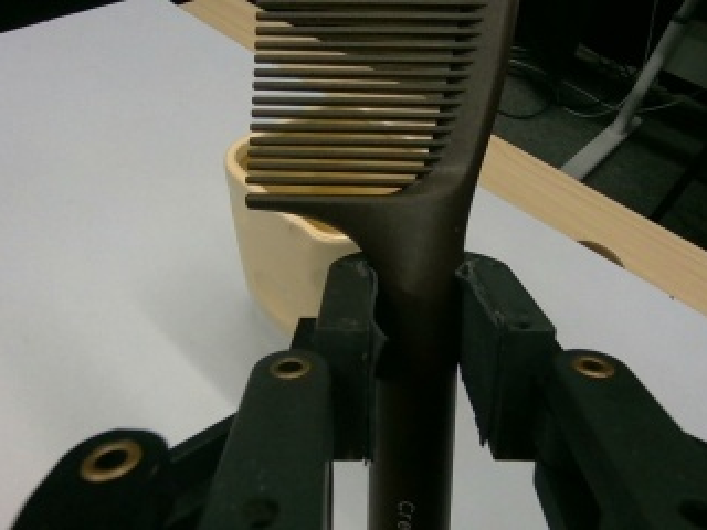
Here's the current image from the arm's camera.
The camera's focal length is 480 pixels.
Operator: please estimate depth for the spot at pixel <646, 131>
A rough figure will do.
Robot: 1547 mm
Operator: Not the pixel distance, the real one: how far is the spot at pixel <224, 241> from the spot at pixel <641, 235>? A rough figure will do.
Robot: 330 mm
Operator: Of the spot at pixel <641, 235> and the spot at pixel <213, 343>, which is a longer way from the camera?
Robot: The spot at pixel <641, 235>
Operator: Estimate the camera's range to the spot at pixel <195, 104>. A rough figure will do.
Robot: 422 mm
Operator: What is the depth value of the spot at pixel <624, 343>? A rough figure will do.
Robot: 291 mm
